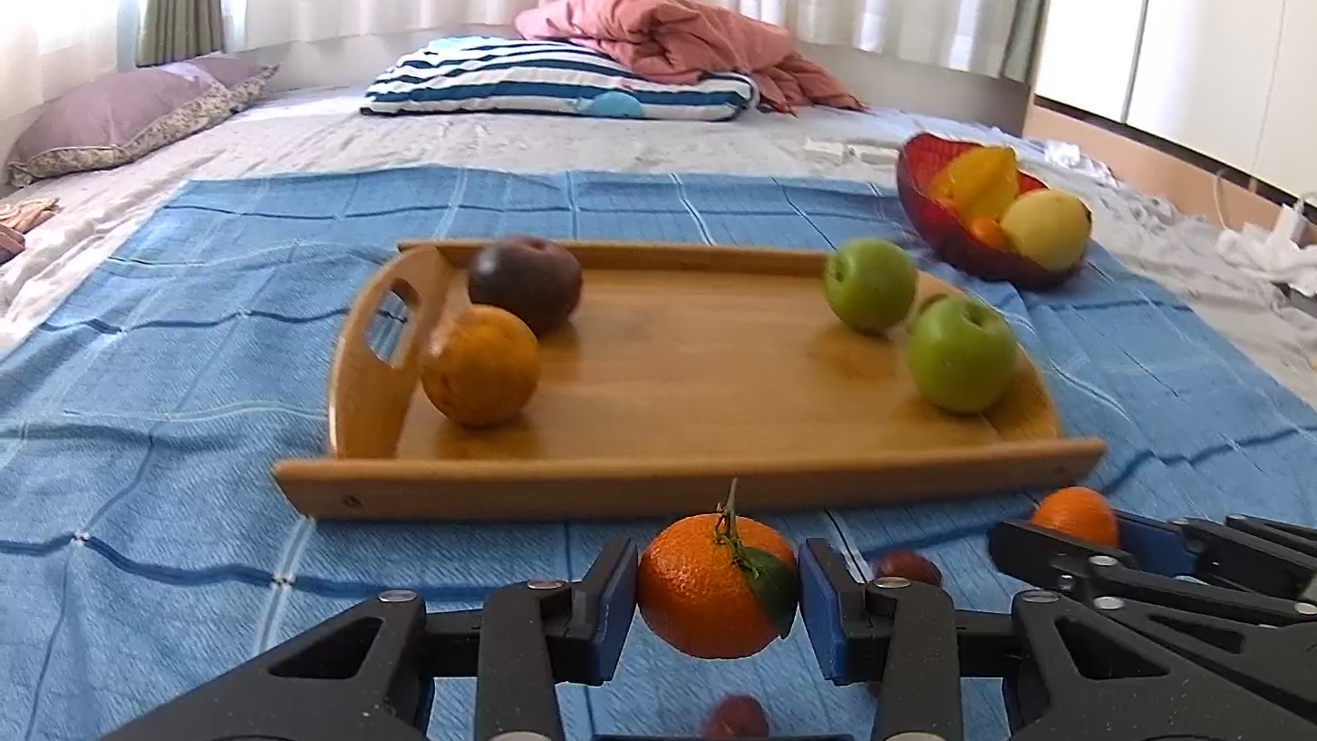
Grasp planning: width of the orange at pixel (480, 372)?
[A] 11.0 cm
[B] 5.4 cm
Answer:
[B] 5.4 cm
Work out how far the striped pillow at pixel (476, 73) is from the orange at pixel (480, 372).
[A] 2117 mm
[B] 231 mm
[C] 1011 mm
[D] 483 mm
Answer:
[C] 1011 mm
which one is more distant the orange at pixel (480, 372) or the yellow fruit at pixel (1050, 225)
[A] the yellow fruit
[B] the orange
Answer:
[A] the yellow fruit
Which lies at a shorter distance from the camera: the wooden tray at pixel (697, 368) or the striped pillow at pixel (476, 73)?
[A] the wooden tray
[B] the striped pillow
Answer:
[A] the wooden tray
